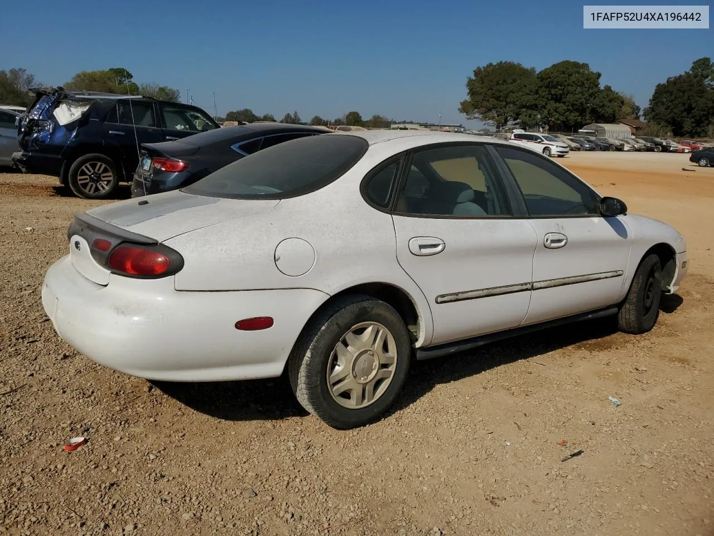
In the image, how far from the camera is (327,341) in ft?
9.64

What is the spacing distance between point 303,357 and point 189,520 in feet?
2.86

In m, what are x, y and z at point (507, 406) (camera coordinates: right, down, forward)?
(0.90, 0.82, 3.56)

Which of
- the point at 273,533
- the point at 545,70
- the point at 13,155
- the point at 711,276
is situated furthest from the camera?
the point at 545,70

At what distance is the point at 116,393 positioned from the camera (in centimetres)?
342

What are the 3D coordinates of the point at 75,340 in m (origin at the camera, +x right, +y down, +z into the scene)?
(-1.33, 0.34, 2.83)

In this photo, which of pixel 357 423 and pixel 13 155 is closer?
pixel 357 423

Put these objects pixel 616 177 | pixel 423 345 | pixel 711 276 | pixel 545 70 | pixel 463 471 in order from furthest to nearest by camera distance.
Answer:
pixel 545 70 → pixel 616 177 → pixel 711 276 → pixel 423 345 → pixel 463 471

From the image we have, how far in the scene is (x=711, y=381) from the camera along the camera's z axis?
402 centimetres

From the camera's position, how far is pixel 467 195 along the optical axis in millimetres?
3764

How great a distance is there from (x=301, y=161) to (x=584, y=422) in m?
2.22

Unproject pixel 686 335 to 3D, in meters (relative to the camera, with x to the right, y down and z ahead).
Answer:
(2.70, 0.56, 4.91)

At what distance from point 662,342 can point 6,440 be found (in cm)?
451

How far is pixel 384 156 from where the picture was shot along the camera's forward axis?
3416 millimetres

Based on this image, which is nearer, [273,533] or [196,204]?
[273,533]

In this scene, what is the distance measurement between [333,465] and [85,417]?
134 cm

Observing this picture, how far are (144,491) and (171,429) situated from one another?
0.53m

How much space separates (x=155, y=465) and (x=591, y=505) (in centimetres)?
200

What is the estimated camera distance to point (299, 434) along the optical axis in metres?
3.15

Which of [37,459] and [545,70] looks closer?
[37,459]

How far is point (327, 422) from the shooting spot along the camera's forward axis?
10.1 feet

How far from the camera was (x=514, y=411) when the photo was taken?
3502 mm

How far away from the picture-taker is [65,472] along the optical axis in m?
2.68
